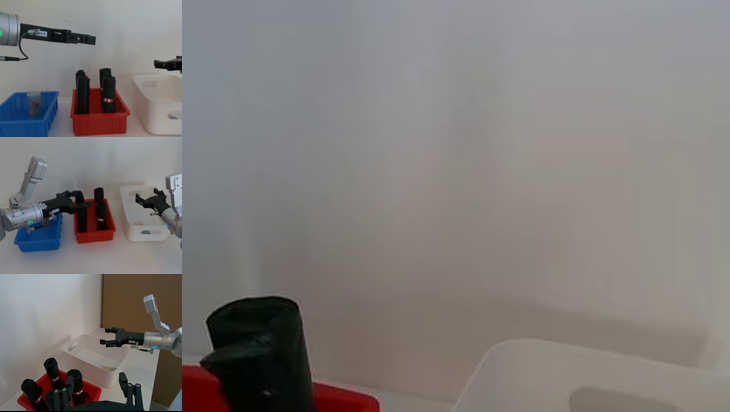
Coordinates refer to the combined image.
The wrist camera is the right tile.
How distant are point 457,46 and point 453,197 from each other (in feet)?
0.344

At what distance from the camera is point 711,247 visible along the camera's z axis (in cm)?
38.4

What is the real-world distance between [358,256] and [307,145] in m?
0.094

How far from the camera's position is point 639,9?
0.349 meters

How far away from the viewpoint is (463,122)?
1.352 feet

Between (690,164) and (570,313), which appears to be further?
(570,313)

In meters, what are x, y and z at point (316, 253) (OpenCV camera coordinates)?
(-0.112, 0.040, 0.491)

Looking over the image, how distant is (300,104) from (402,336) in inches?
7.90

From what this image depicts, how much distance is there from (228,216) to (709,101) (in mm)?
379

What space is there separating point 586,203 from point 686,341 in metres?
0.132

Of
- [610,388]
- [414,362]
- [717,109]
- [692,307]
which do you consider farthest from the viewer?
[414,362]

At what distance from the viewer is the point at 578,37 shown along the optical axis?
0.367 meters

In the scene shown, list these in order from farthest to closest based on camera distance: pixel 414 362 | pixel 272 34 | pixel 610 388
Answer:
pixel 414 362 > pixel 272 34 > pixel 610 388

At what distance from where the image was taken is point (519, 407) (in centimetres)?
39.8

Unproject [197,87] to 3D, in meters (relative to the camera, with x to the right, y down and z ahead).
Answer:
(-0.188, -0.086, 0.467)

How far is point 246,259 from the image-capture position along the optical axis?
51.5cm

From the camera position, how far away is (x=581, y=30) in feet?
1.198

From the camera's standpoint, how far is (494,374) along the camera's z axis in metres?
0.381

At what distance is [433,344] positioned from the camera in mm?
491

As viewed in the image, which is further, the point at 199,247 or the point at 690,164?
the point at 199,247

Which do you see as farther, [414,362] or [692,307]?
[414,362]

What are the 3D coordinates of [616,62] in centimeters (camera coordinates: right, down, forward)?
(10.0, -8.9, 36.5)

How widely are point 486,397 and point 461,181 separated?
153mm
